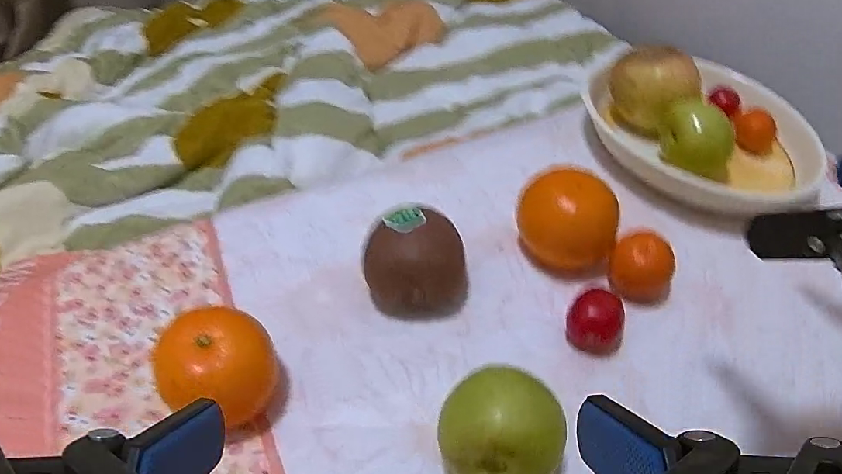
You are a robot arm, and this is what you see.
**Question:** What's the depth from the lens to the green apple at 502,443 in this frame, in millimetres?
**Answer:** About 203 mm

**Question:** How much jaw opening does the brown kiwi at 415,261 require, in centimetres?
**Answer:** About 5.2 cm

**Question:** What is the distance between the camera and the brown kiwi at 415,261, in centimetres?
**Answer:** About 28.2 cm

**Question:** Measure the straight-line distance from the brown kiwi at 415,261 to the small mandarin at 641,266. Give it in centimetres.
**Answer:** About 12.0 cm

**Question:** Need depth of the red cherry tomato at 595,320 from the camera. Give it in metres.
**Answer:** About 0.268 m

